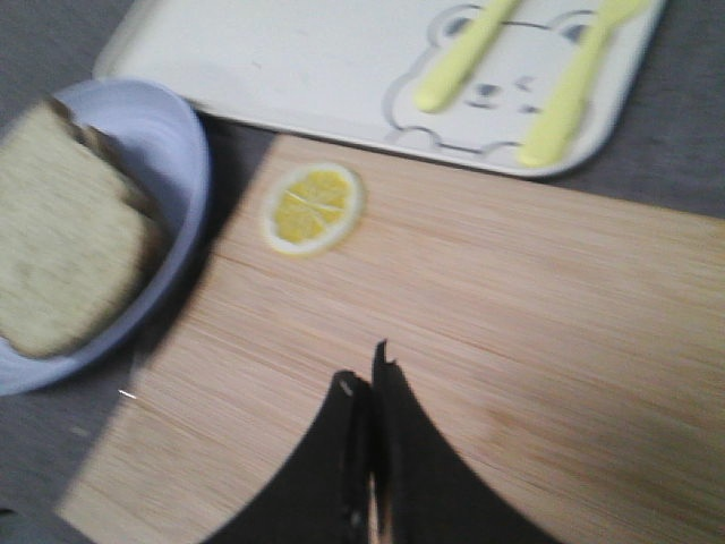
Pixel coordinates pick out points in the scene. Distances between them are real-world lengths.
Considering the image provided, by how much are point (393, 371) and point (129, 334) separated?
0.245 m

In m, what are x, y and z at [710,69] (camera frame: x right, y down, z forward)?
(0.174, -0.093, 0.278)

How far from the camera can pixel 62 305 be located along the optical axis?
32.0cm

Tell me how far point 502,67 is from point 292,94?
0.429ft

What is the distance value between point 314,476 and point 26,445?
1.061 feet

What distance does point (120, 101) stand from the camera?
1.281ft

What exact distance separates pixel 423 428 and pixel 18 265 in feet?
1.088

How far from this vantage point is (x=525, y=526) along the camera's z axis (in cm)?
6.4

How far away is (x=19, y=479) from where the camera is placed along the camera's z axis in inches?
12.70

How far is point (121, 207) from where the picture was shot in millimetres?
316

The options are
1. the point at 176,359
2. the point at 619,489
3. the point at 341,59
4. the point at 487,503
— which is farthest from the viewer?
the point at 341,59

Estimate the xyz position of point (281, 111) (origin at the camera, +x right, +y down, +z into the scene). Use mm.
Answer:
(-49, -94, 357)

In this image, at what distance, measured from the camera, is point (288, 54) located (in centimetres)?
37.5

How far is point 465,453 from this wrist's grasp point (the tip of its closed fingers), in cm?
13.6

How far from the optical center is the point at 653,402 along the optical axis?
8.66 inches

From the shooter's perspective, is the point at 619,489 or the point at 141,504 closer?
the point at 619,489

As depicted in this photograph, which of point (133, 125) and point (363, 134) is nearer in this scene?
point (363, 134)

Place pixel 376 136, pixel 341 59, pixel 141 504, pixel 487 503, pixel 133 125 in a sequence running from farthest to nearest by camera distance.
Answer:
1. pixel 133 125
2. pixel 341 59
3. pixel 376 136
4. pixel 141 504
5. pixel 487 503

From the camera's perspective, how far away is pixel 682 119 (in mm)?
273

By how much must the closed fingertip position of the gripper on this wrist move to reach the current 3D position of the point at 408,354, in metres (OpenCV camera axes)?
(0.020, 0.012, 0.143)

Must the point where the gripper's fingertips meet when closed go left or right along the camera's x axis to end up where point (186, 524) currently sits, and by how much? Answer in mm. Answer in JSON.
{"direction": "left", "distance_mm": 84}

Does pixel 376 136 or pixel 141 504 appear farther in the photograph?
pixel 376 136

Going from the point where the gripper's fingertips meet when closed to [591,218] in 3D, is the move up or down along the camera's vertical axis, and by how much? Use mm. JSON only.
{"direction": "up", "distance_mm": 50}

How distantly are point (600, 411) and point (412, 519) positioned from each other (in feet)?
0.610

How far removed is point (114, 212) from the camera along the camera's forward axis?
0.318 meters

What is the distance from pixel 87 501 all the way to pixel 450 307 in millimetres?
207

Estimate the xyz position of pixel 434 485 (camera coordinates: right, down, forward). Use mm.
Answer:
(10, 29, 73)
